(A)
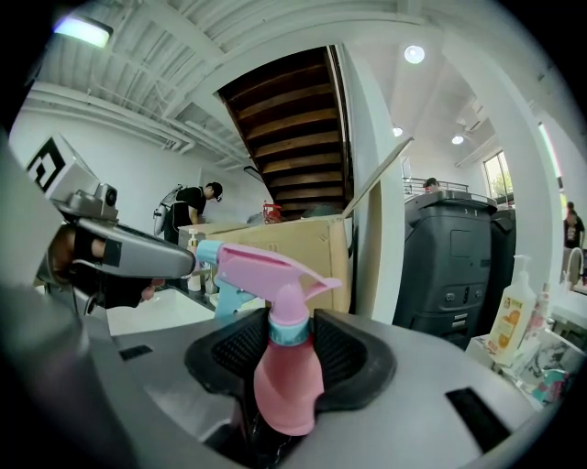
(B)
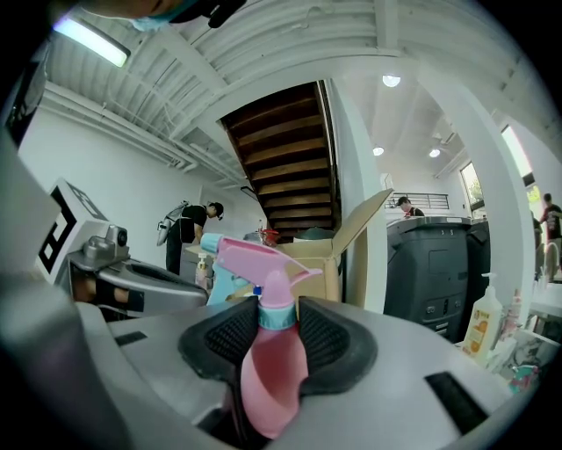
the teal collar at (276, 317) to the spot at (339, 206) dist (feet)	8
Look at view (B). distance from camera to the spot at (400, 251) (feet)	2
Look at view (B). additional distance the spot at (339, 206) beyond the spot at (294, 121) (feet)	3
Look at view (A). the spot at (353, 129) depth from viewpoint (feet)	4
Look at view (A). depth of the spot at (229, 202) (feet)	9
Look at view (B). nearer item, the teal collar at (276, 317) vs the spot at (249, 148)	teal collar at (276, 317)
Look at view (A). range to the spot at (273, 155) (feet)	6
